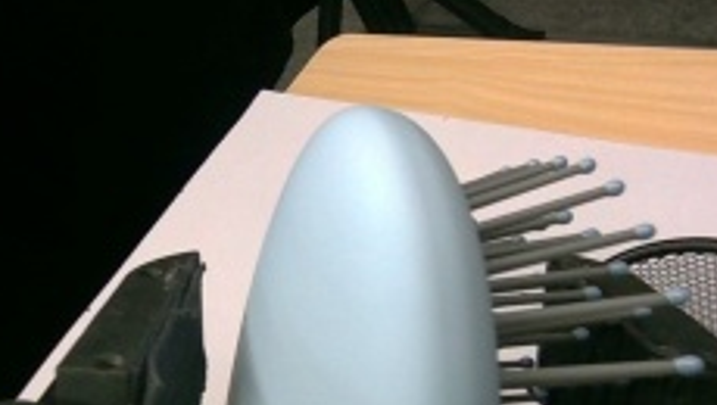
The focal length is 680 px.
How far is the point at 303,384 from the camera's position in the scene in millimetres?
76

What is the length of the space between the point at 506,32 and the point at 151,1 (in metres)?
0.749

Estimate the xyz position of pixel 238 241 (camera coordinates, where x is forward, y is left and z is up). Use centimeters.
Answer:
(49.5, 8.9, -2.9)

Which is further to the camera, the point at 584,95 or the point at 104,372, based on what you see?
the point at 584,95

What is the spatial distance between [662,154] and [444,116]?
0.561 feet

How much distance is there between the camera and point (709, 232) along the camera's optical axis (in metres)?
0.344

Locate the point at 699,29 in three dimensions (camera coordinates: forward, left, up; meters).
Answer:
(1.342, -0.636, 0.321)

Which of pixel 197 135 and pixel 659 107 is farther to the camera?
pixel 197 135

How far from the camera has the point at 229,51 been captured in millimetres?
1454

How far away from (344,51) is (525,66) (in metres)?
0.184

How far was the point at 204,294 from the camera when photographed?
475mm

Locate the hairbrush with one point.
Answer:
(356, 387)

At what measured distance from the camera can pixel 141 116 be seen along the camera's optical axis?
121.9cm

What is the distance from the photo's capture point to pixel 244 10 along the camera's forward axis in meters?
1.498

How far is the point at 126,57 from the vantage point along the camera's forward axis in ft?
3.876

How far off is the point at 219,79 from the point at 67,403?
1.413 m

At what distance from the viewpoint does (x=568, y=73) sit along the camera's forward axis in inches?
19.30

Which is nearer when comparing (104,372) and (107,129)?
(104,372)
